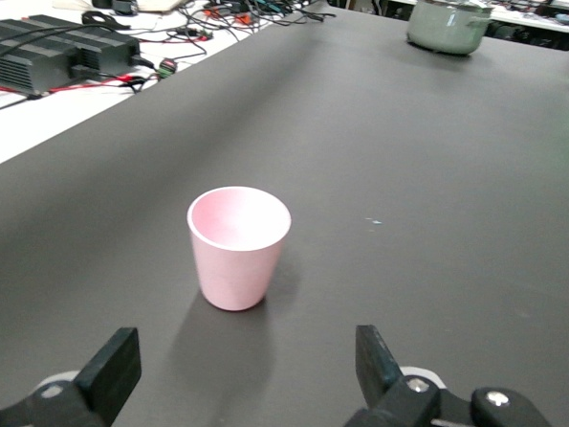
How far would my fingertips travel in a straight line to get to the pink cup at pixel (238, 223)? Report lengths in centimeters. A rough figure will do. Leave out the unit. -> 16
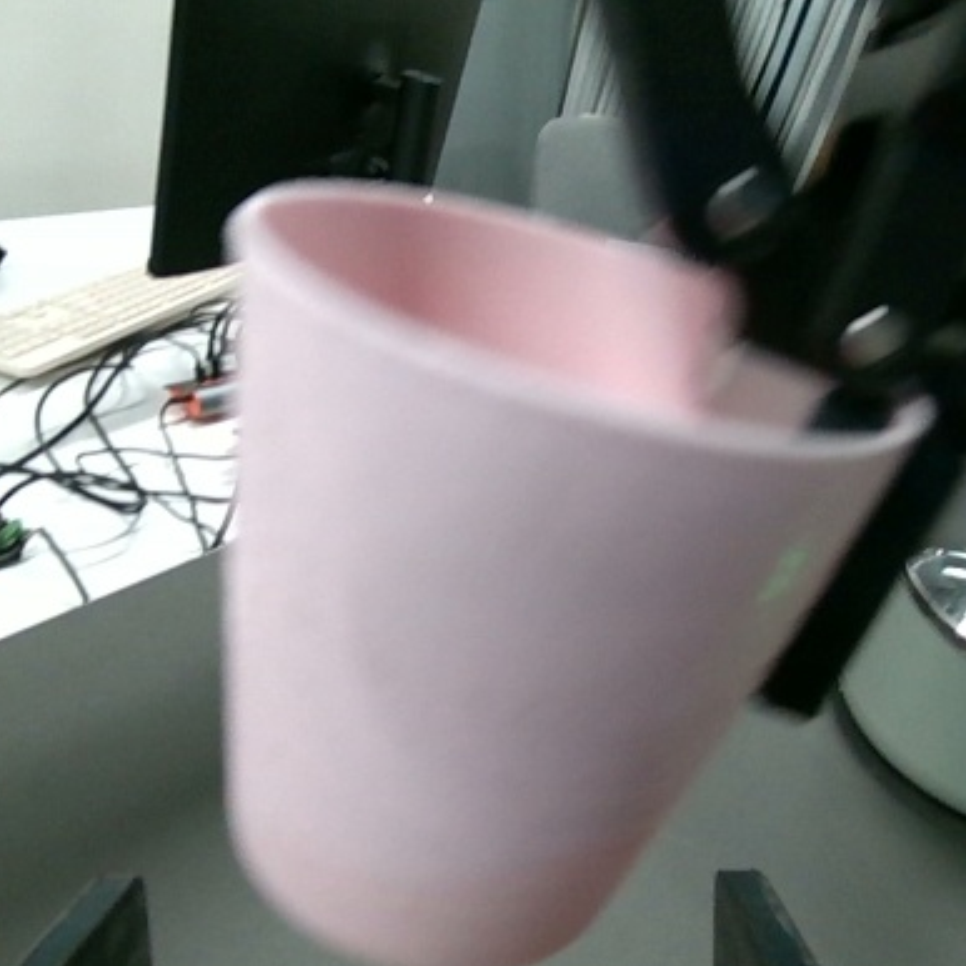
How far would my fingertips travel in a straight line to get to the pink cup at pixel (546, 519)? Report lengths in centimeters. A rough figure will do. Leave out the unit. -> 9
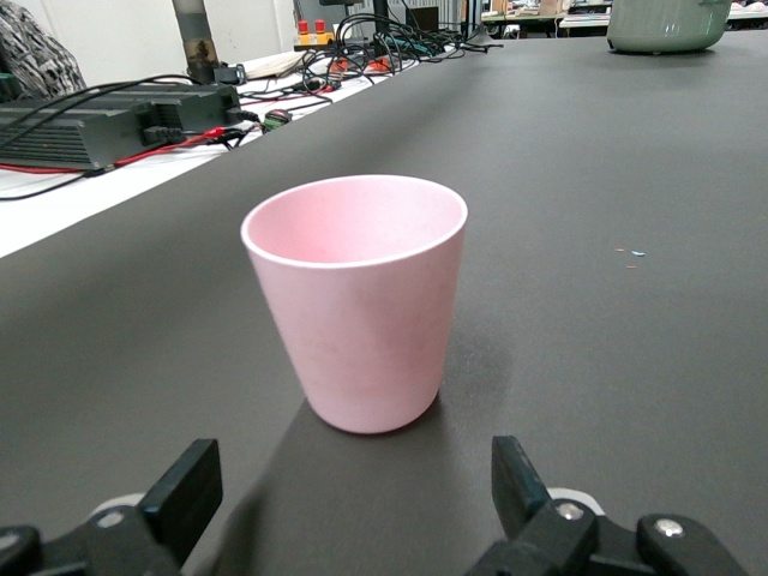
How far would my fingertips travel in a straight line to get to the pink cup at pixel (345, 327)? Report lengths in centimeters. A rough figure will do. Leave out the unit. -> 6
